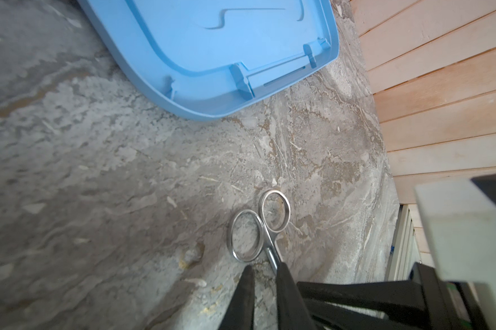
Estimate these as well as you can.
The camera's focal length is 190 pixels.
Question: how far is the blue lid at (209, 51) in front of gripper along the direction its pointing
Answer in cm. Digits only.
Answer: 7.2

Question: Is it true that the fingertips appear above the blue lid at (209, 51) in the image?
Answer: no

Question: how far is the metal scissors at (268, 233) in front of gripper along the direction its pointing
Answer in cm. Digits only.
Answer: 4.1

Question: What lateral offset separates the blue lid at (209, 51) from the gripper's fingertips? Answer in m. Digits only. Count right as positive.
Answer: -0.032

